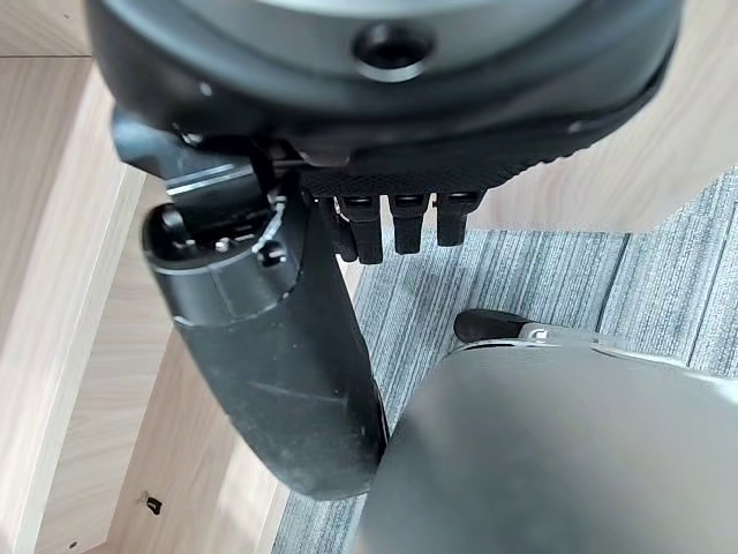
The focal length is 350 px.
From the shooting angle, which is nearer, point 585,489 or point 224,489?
point 585,489

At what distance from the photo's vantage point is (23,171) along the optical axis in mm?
293

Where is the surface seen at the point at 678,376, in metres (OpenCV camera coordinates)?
(0.118, 0.034, 0.132)

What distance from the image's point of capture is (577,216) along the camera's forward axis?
47.1 cm

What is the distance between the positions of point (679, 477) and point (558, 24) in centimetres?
11.3

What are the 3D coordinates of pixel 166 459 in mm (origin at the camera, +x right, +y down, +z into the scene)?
(-371, 317, 638)

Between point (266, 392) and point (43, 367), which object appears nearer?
point (266, 392)

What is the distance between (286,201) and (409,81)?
3.1cm

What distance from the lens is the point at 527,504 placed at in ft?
0.281

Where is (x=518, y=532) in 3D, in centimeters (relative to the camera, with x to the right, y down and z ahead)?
(3.4, 5.6, 8.0)

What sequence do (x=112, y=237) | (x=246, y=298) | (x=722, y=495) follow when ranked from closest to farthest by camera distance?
(x=246, y=298)
(x=722, y=495)
(x=112, y=237)

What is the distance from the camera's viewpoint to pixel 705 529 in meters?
0.077

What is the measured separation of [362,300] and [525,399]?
54.2cm

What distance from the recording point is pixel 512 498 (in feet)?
0.289

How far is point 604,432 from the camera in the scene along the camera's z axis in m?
0.105

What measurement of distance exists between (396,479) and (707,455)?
0.301 ft

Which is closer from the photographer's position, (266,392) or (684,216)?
(266,392)

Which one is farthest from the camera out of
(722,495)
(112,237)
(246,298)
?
(112,237)

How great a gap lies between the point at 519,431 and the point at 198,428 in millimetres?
658

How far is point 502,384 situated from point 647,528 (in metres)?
0.052

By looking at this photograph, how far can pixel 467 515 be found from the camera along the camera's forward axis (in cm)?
8.7

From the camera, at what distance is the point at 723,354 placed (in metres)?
0.469

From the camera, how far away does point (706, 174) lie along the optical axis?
0.307 metres
